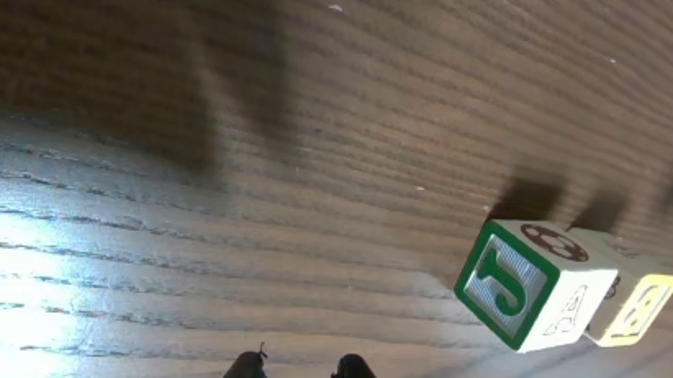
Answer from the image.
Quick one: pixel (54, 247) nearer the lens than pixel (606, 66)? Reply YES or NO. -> YES
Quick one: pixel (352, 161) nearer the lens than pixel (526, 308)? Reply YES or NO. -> YES
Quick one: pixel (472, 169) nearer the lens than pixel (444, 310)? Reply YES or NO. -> YES
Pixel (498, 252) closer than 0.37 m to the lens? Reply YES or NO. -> YES
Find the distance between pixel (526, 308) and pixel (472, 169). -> 0.04 m or so.
